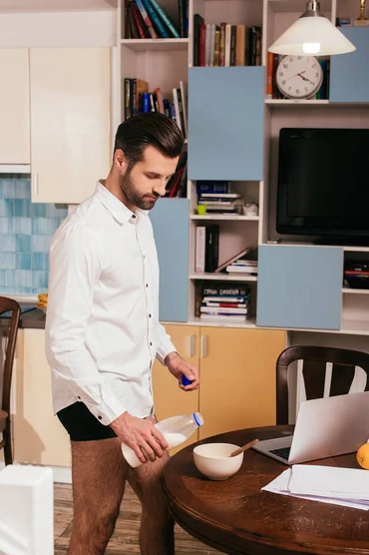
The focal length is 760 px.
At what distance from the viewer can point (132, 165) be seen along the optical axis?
213 centimetres

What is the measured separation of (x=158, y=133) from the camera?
2110 mm

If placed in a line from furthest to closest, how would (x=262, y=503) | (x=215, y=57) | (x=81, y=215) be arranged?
(x=215, y=57) > (x=81, y=215) > (x=262, y=503)

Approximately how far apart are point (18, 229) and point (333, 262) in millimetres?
1787

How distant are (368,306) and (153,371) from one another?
114cm

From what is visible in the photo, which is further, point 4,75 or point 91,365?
point 4,75

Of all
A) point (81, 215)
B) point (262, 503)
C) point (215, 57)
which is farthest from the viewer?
point (215, 57)

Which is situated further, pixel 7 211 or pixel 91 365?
pixel 7 211

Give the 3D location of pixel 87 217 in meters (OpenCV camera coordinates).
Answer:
(-0.26, -0.16, 2.07)

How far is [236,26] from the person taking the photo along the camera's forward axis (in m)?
3.61

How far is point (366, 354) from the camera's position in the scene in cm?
269

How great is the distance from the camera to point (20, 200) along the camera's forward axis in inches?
168

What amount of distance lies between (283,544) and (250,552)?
0.27 feet

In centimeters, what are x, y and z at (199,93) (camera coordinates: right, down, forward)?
(7, -87, 361)

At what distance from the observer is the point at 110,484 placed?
6.94 feet

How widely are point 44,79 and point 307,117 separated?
133cm

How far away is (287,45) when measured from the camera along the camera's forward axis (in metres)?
2.31

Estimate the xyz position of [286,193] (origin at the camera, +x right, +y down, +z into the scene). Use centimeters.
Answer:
(50, -42, 377)

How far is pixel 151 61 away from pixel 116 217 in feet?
6.96

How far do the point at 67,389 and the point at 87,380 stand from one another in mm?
170

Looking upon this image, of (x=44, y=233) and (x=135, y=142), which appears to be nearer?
(x=135, y=142)

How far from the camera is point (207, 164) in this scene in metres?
3.64

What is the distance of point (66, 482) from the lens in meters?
3.87
